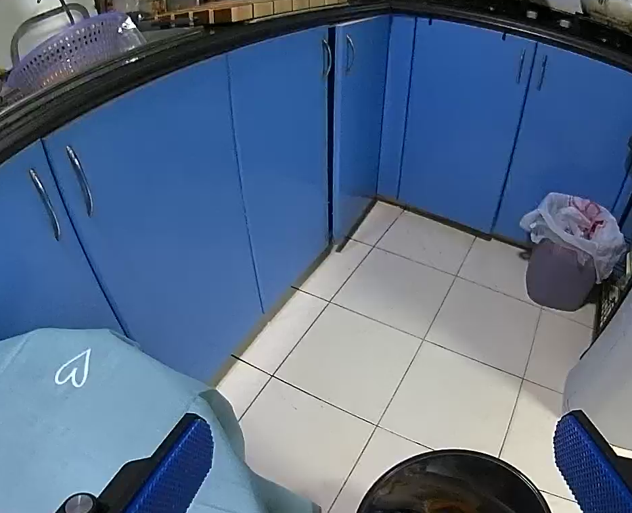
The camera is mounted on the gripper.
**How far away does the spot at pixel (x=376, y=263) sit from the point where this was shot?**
52.7 inches

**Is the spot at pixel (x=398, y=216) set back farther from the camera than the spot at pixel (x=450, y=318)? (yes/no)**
yes

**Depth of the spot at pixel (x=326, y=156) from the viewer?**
45.1 inches

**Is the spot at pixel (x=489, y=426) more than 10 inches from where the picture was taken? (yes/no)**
yes

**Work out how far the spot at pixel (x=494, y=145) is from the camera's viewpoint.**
47.3 inches

